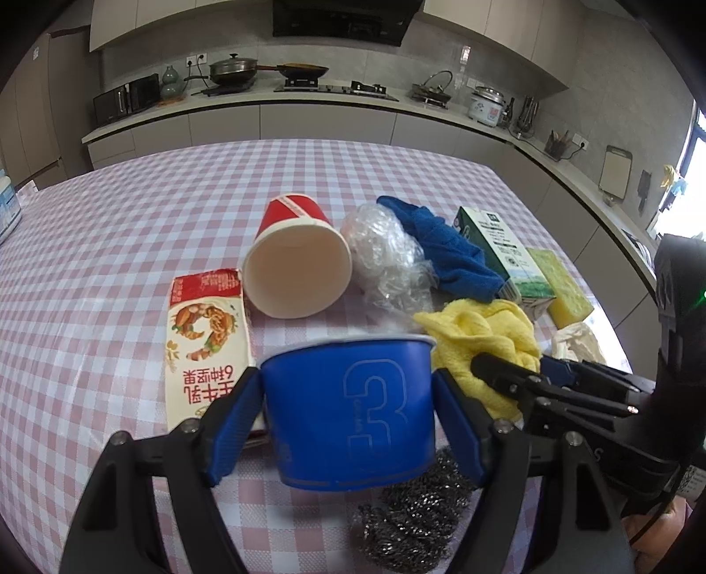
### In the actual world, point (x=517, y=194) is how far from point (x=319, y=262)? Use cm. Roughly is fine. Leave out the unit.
185

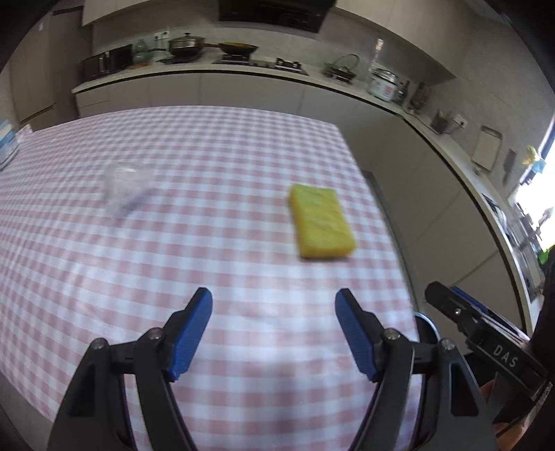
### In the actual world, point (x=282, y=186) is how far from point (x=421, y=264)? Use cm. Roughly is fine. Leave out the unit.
139

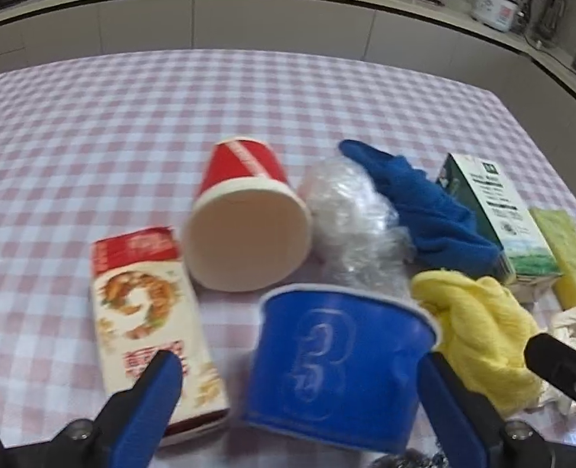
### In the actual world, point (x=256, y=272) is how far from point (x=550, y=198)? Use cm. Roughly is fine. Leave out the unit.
35

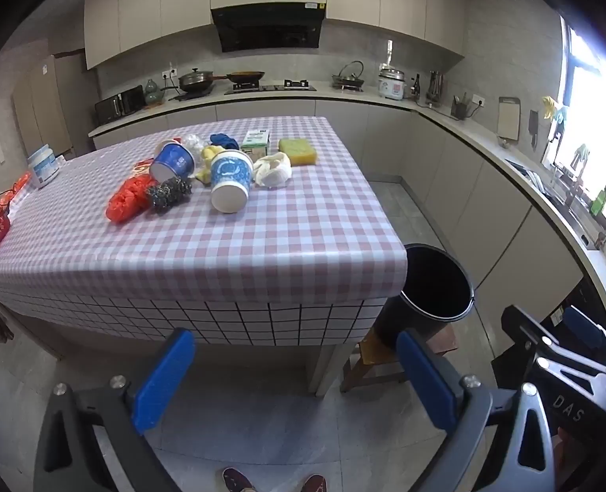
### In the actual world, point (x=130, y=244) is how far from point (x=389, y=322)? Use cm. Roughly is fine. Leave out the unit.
60

